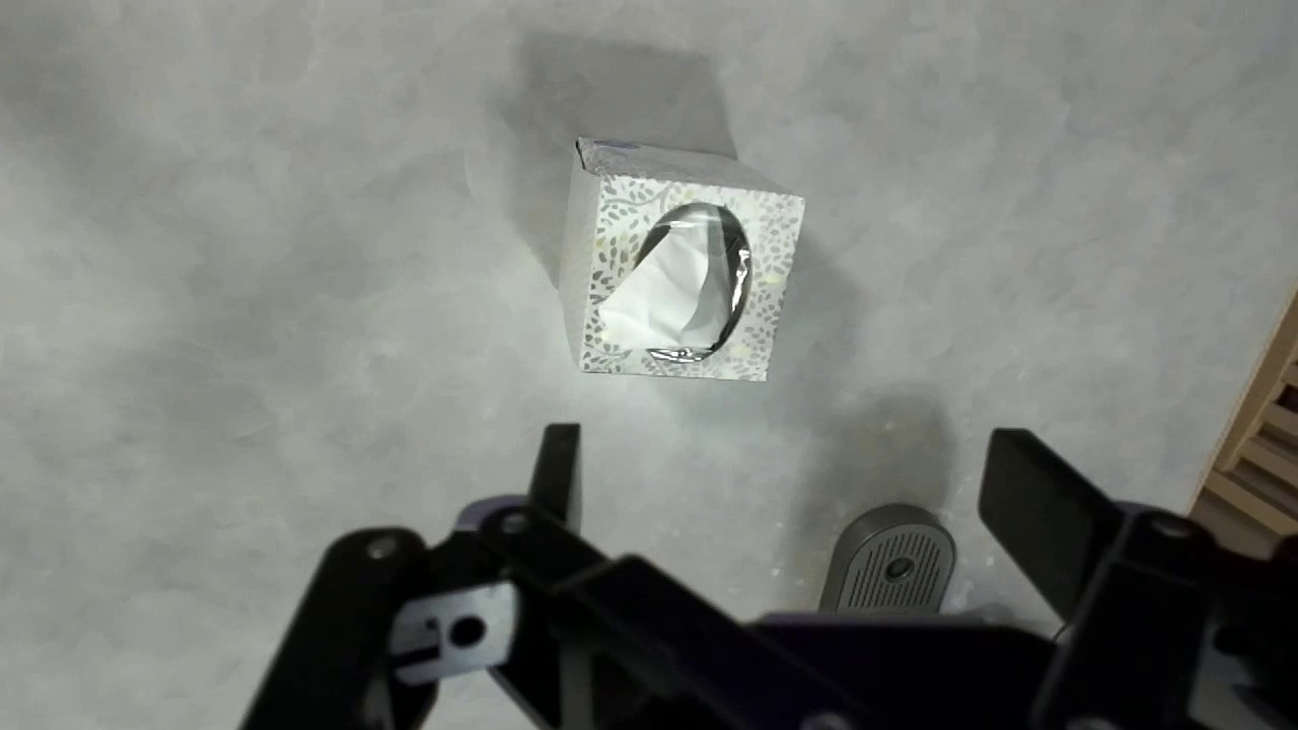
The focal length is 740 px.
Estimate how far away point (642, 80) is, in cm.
48.3
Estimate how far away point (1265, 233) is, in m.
0.624
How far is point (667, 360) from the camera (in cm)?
42.3
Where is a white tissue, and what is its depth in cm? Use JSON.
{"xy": [664, 310], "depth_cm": 37.4}
